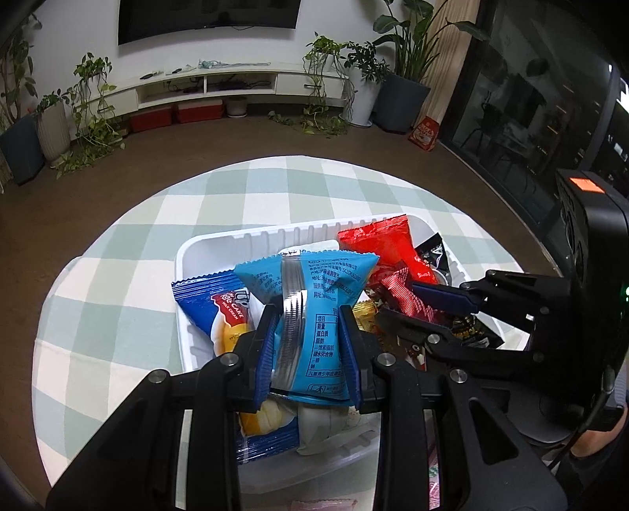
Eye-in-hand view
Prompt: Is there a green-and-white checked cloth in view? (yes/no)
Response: yes

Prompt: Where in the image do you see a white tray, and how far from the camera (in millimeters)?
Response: (252,240), 202 millimetres

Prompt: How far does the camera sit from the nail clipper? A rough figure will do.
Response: not in this picture

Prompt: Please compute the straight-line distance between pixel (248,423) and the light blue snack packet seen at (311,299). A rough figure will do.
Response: 88 millimetres

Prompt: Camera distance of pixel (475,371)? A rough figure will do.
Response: 89 millimetres

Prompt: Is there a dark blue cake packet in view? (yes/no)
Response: yes

